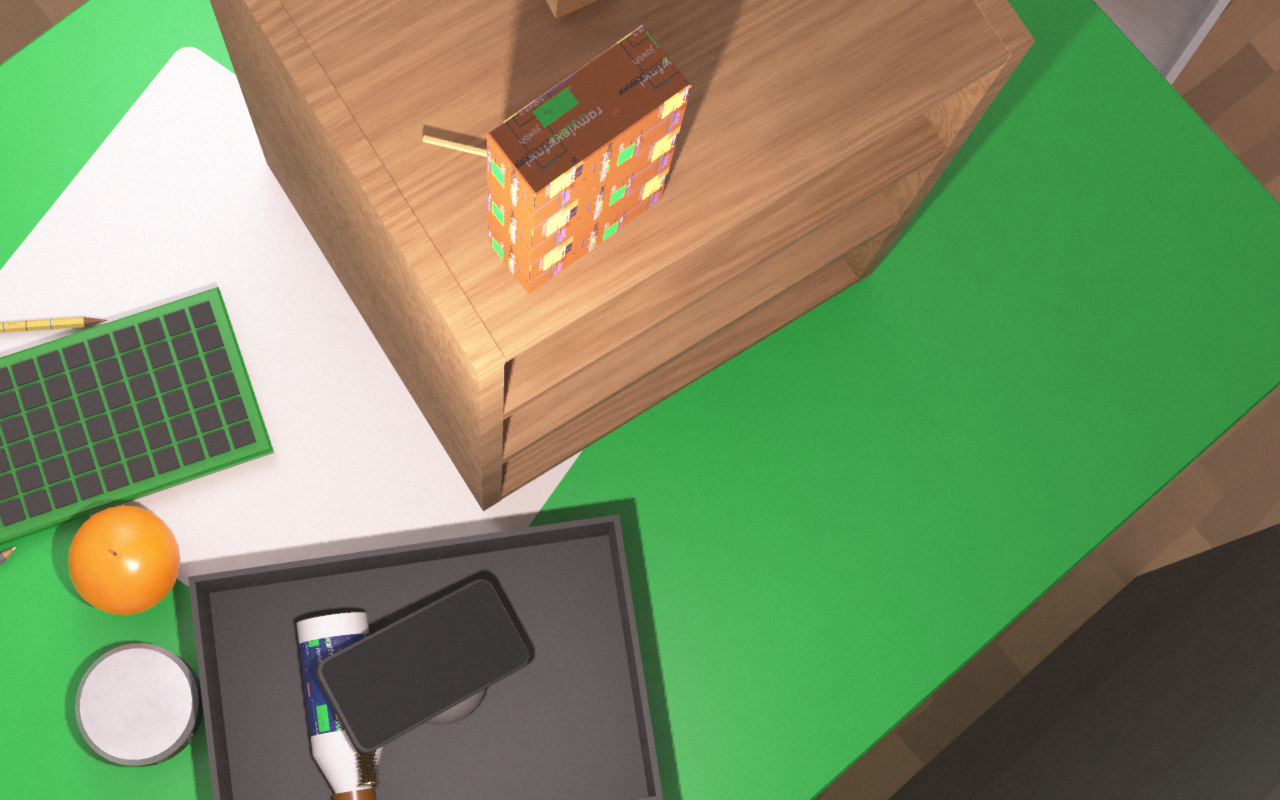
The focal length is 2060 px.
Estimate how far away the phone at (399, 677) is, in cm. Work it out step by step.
Physical span ≈ 14.3 cm
Edge pixels: (335, 712), (510, 618)
Apparent span = √((510 - 335)² + (712 - 618)²) = 199 px
Depth = focal length × physical span / apparent span = 2060 × 14.3 / 199 = 148.0 cm
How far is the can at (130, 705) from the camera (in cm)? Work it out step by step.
Physical span ≈ 8.7 cm
Edge pixels: (75, 705), (202, 705)
Apparent span = 202 - 75 = 127 px
Depth = focal length × physical span / apparent span = 2060 × 8.7 / 127 = 141.1 cm
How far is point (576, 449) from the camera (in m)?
1.509
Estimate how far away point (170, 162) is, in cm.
154.6
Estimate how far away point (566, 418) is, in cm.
135.4
